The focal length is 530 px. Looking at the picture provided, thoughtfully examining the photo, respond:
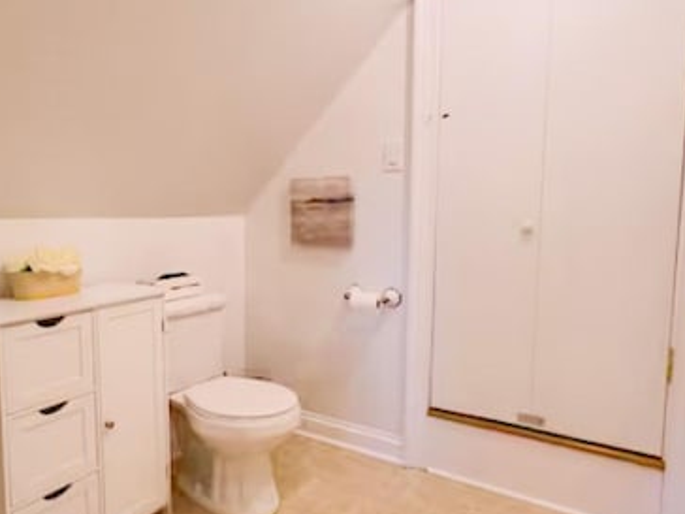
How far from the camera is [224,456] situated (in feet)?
6.11

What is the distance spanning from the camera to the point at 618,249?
1.96 m

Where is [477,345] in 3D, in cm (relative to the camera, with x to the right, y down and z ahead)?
(50, 34, 220)

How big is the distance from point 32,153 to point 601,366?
2.01 meters

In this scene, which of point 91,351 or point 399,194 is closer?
point 91,351

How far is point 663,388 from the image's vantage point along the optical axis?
6.41 ft

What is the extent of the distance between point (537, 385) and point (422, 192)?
0.83 metres

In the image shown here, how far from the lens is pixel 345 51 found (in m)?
2.18

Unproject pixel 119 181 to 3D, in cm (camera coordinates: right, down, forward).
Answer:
(-83, -28, 186)

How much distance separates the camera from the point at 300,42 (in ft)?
6.42

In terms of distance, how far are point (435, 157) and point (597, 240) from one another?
63 cm

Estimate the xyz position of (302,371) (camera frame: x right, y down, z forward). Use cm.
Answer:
(-21, 56, 259)

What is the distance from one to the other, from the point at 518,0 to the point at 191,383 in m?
1.87

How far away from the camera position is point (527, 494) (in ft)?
7.08

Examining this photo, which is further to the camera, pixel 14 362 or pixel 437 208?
pixel 437 208

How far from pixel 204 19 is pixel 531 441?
1.87m

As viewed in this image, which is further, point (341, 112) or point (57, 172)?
point (341, 112)

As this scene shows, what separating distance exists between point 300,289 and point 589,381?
1206mm

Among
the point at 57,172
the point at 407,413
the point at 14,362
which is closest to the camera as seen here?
the point at 14,362

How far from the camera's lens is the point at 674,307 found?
6.28 ft

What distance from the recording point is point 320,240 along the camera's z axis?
2.43 meters

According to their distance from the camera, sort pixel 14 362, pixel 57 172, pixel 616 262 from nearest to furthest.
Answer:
pixel 14 362
pixel 57 172
pixel 616 262

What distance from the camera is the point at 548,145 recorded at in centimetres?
202
